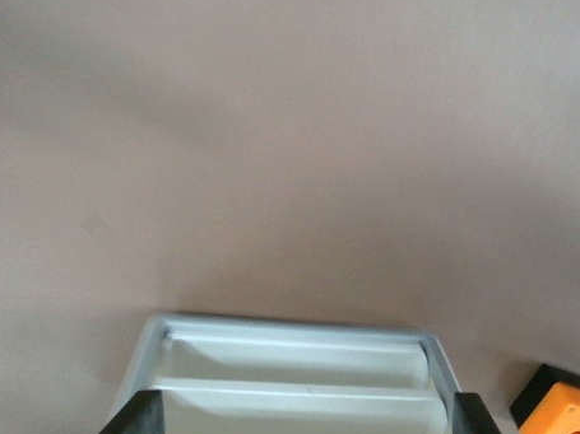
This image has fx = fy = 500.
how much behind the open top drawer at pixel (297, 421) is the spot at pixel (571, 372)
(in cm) by 9.6cm
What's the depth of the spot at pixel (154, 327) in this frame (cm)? The spot at pixel (154, 327) sits about 47.3cm away.
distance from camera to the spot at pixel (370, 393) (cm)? Roughly 42.5cm from the viewpoint.
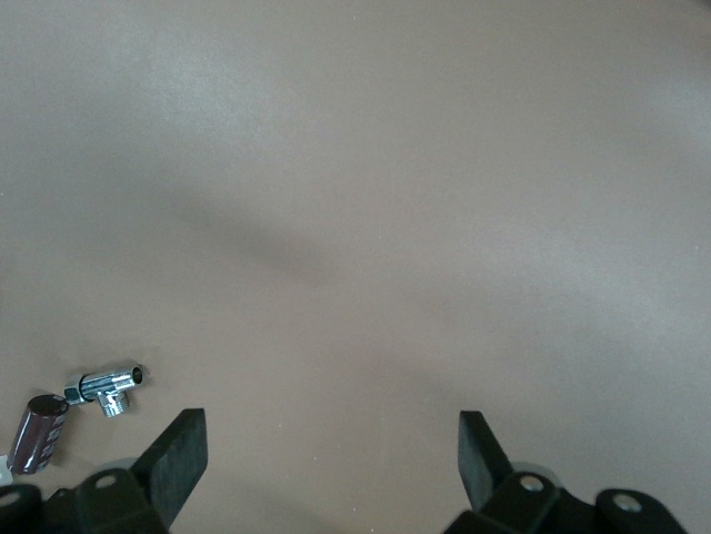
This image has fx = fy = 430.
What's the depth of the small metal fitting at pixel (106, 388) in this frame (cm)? The small metal fitting at pixel (106, 388) sits about 35.3cm away.
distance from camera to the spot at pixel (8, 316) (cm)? Roughly 36.5cm from the viewpoint.
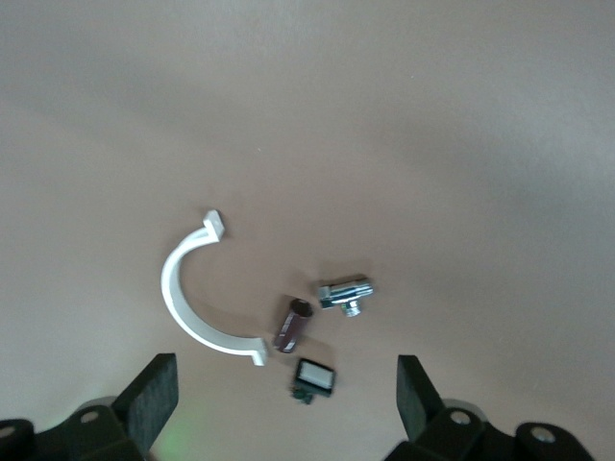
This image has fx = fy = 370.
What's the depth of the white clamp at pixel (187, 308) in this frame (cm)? The white clamp at pixel (187, 308) sits about 45.5cm away.
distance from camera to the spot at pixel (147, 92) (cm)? Roughly 35.3cm from the viewpoint.
